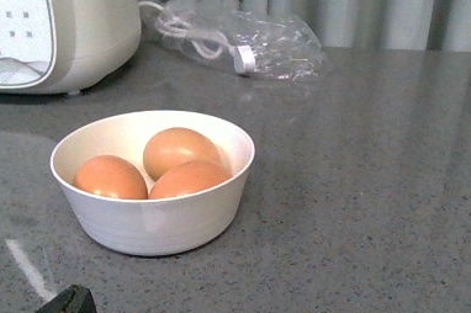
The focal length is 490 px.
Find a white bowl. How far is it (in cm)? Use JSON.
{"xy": [149, 227], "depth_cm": 25.7}
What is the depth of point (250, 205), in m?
0.330
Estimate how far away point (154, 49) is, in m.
0.656
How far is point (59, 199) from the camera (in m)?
0.334
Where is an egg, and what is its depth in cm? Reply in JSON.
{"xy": [105, 175], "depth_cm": 27.7}
